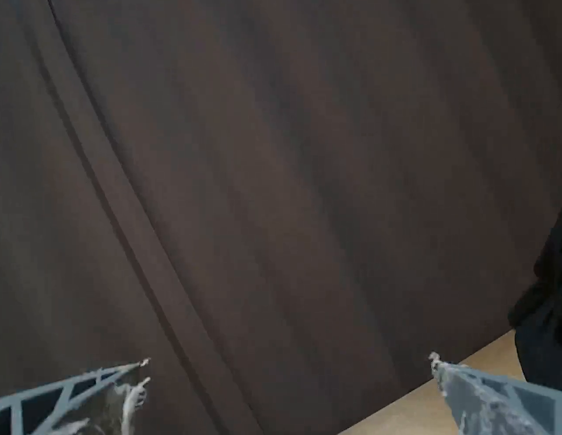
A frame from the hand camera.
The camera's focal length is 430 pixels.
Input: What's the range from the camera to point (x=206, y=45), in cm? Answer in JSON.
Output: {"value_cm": 106.3}
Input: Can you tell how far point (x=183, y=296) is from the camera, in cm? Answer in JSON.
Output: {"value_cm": 98.7}
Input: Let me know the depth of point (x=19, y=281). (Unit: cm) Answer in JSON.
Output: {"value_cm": 91.8}
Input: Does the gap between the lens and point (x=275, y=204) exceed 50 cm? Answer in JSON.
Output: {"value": true}
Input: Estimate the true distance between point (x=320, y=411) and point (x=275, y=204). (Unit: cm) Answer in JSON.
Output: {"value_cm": 54.2}
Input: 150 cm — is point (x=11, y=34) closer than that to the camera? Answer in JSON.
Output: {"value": true}
